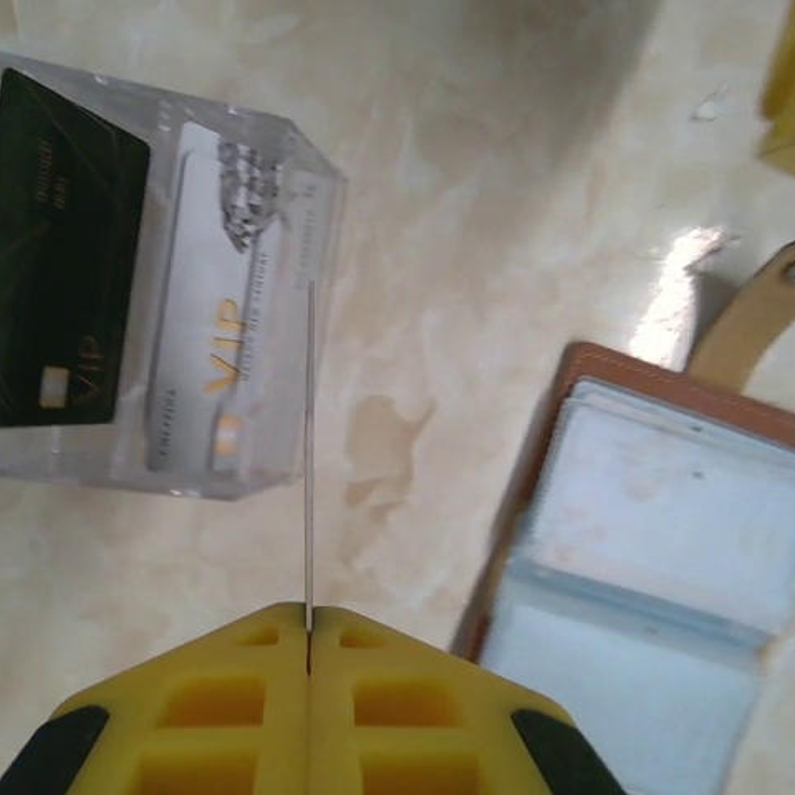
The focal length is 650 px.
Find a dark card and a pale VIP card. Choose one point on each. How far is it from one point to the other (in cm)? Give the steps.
Dark card: at (60, 249), depth: about 16.8 cm
Pale VIP card: at (226, 282), depth: about 18.4 cm
Difference across the image: about 4.1 cm
Depth difference = 18.4 - 16.8 = 1.6 cm
Straight-line distance = sqrt(difference across the image^2 + depth difference^2) = sqrt(4.1^2 + 1.6^2) = 4.4 cm
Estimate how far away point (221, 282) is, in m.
0.182
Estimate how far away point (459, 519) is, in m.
0.226
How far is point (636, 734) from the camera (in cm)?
22.1
